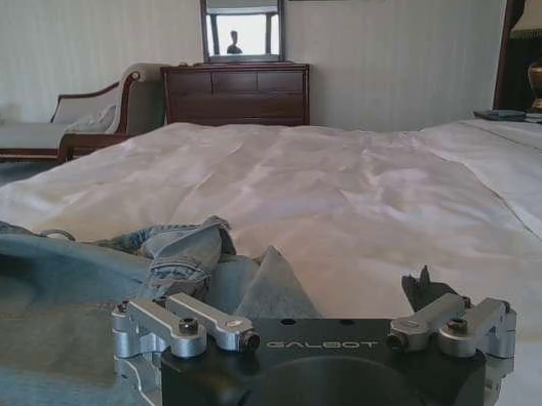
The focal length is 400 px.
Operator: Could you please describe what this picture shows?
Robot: A gripper labelled GALBOT is held over a bed with pale sheets and a crumpled piece of light blue denim clothing, with a wooden dresser, a mirror and a chaise longue in the background.
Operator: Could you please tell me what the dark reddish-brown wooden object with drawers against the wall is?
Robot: It is a dresser.
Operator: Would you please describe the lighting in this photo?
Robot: The room is softly and rather dimly lit, with a bright window reflected in the mirror.
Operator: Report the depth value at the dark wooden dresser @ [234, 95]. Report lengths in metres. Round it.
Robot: 3.1 meters
